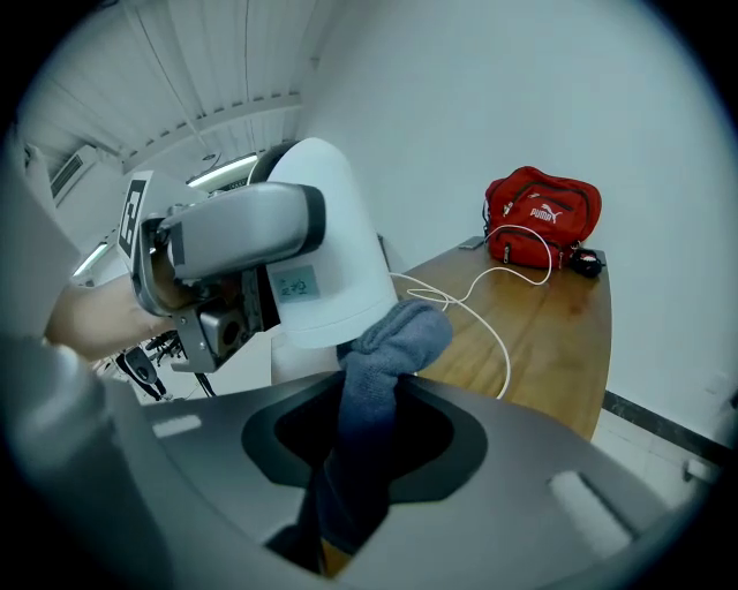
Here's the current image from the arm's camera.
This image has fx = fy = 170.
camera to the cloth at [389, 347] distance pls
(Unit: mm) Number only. 91
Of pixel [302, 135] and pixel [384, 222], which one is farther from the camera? pixel [302, 135]
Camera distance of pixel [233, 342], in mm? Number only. 113
